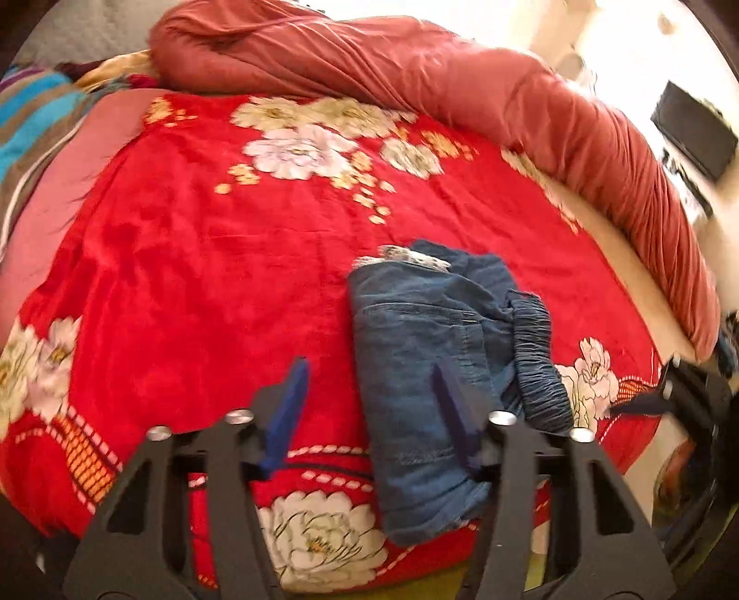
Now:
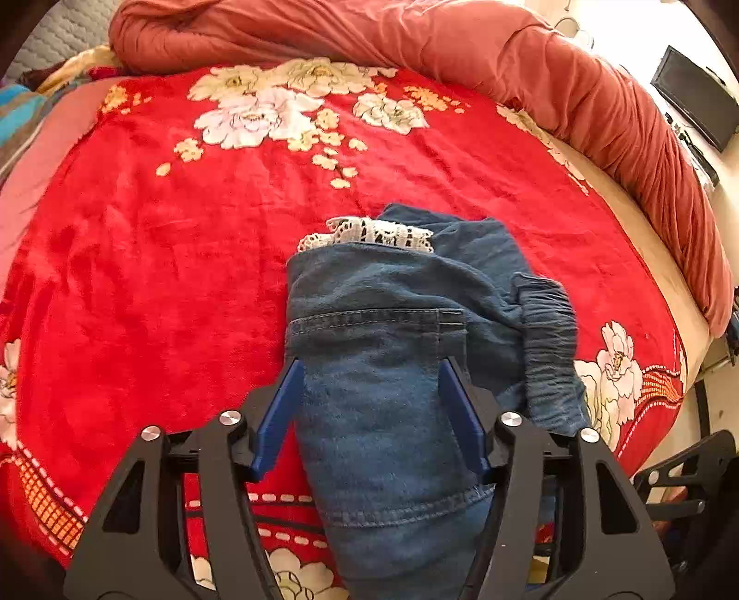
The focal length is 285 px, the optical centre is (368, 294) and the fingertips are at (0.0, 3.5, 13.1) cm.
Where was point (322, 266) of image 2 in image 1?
[381, 274]
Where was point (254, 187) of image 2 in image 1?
[309, 215]
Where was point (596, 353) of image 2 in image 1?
[574, 360]
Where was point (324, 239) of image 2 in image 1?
[376, 260]
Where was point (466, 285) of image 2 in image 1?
[477, 295]
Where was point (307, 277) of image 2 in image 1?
[370, 281]
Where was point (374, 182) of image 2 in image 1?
[402, 220]
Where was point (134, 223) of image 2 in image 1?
[199, 231]
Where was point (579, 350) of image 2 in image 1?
[558, 355]
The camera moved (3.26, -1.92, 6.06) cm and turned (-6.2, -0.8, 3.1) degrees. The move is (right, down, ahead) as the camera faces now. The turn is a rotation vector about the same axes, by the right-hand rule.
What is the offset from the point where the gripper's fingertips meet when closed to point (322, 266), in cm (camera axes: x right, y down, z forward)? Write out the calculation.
Match in image 1: (381, 274)
Lens distortion: small
Corrected for the turn = (381, 274) rotated by (6.2, 0.8, -3.1) degrees = (383, 242)
Disparity in x = 383 − 322 = 61 px
Pixels from centre = 383 − 368 = 15 px
Depth = (focal length × move right − pixels from centre × move ahead) / disparity = (285 × 3.26 − 15 × 6.06) / 61 = (929.1 − 90.9) / 61 = 838.2 / 61 = 13.7 cm
Right of the camera = (x − centre x) × depth / focal length = (322 − 368) × 13.7 / 285 = -2.2 cm
Down from the camera = (y − centre y) × depth / focal length = (266 − 294) × 13.7 / 285 = -1.3 cm
Offset = (right, down, depth) − fingertips = (-2.2, -1.3, 13.7) − (0.0, 3.5, 13.1) = (-2.2, -4.8, 0.6) cm
If I closed now, would that point be between the fingertips? no
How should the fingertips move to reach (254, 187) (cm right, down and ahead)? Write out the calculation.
Match in image 1: (309, 215)
Lens distortion: too large to triangulate
Estimated depth ≈ 21.1 cm
Right of the camera ≈ -9.5 cm
Down from the camera ≈ -8.9 cm
Offset = (right, down, depth) − fingertips = (-9.5, -8.9, 21.1) − (0.0, 3.5, 13.1) = (-9.5, -12.4, 8.0) cm
If I closed now, would that point be between the fingertips? no
